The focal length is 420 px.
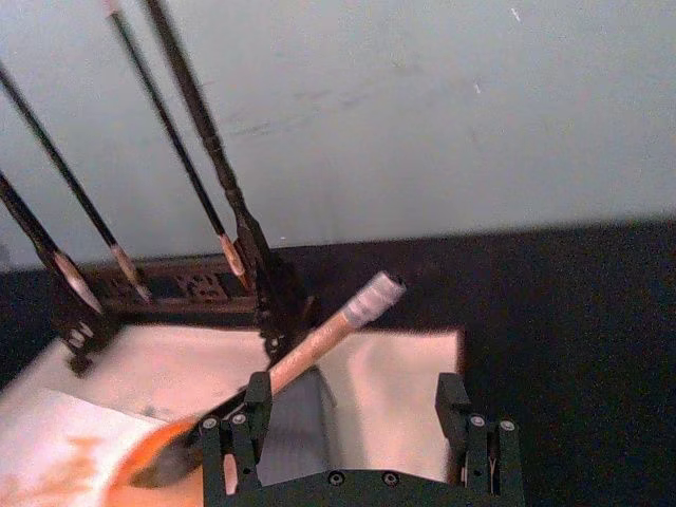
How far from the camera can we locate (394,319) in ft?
1.27

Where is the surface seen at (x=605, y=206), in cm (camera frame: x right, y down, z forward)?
(26.6, -4.7, 40.6)

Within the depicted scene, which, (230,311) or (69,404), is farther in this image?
(69,404)

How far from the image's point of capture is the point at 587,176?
395mm

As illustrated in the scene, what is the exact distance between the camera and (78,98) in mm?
516

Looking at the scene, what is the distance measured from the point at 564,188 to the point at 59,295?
1.748ft

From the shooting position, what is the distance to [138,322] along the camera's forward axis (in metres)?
0.50

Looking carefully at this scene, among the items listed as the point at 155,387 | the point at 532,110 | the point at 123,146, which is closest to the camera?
the point at 532,110

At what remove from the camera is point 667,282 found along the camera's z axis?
0.33 metres

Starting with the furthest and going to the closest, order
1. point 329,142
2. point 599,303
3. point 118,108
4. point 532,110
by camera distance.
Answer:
point 118,108, point 329,142, point 532,110, point 599,303

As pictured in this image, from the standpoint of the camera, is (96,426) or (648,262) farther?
(96,426)

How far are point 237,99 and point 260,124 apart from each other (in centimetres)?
3.5

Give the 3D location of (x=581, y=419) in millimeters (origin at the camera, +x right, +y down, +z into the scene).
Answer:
(158, 107, 265)

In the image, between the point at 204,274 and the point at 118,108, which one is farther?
the point at 118,108

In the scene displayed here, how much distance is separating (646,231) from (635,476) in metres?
0.23

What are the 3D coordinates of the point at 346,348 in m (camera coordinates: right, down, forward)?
(0.010, 0.084, 0.373)

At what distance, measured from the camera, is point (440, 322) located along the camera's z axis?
1.204 feet

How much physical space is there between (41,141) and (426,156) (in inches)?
13.37

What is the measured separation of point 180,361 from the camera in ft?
1.39

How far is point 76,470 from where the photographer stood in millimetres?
343

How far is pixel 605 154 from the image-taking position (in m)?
0.38

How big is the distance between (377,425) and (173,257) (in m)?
0.46

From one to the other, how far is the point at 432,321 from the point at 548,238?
151 millimetres
